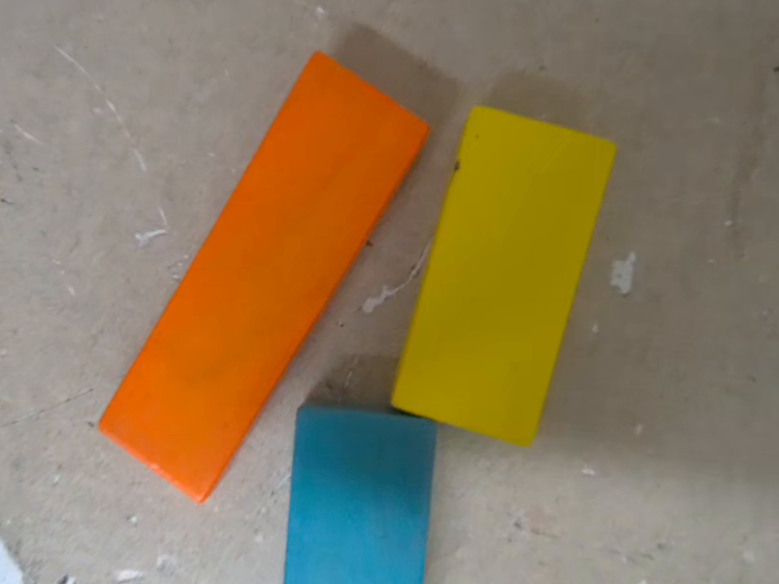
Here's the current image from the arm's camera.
Tell me if the yellow block at pixel (x=525, y=192) would slide into a 0.01 metres opening without touching the sides. (yes/no) -> no
Not the pixel distance, the real one: how far is the grey-blue block at pixel (x=363, y=455) from the yellow block at pixel (x=525, y=192)? In m, please. -> Somewhere around 0.060 metres.
